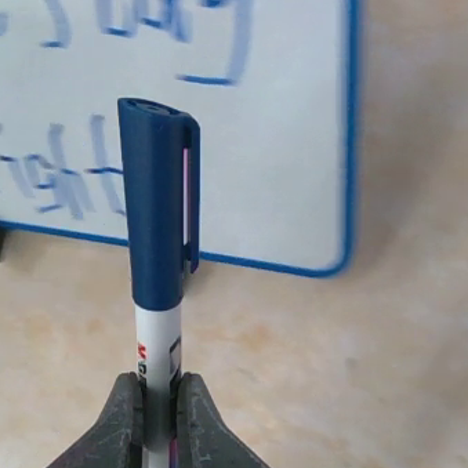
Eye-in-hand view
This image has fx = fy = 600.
To find the blue cap @ x=159, y=129 in a copy of this photo rotated 180 degrees, should you look on the right or left?
right

Were the blue cap @ x=159, y=129 exchanged with an item placed at the very middle of the picture, in which direction, left or right, would the item be carried?
left

